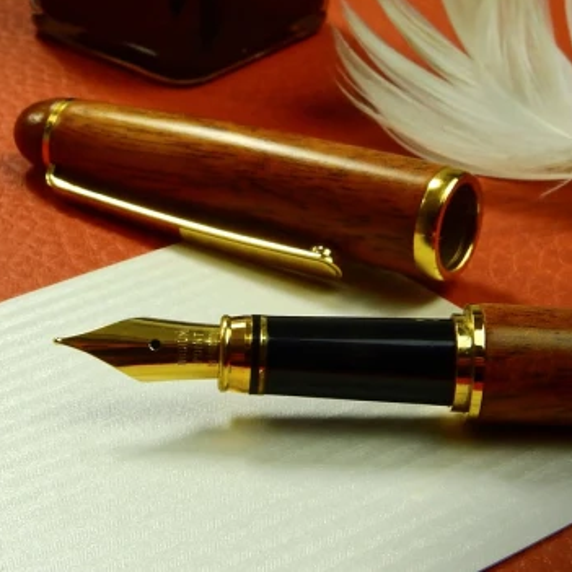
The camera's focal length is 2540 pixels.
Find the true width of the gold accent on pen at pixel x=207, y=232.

0.3 centimetres.

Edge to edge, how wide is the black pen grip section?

0.9 centimetres.

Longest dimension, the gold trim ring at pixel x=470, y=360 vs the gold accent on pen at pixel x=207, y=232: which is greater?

The gold accent on pen.

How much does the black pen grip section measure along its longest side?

2.2 centimetres.

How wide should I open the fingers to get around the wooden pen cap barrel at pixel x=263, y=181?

1.4 centimetres.

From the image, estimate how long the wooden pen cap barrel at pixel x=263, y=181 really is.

6.3 centimetres.

